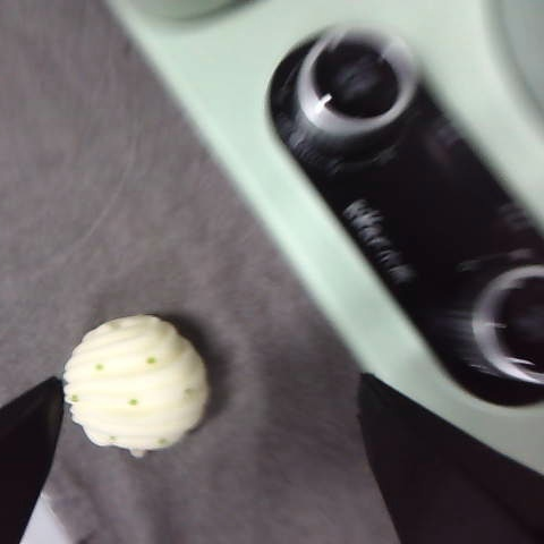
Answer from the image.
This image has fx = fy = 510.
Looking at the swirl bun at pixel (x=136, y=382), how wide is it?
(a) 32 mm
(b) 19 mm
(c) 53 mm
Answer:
(c)
